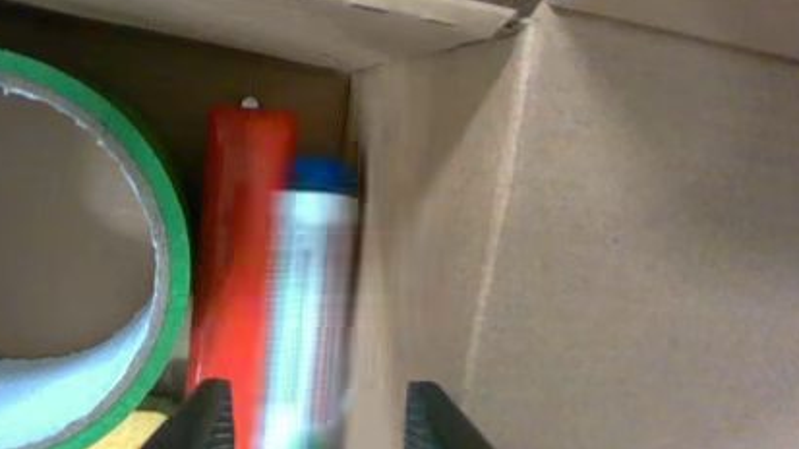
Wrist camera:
Tool tip moves 43 millimeters along its heading. Still short of the blue cap at pixel (324, 177) afterwards?
yep
Tool tip moves 100 millimeters along its heading. Still short of the red marker at pixel (235, 277) afterwards?
nope
Does the hand's line of travel pass the red marker at pixel (235, 277) at a distance of 40 millimeters or less?
yep
To center the blue cap at pixel (324, 177) on the gripper's axis, what sideways and vertical motion is required? [millimetres]
right 0 millimeters, then up 7 millimeters
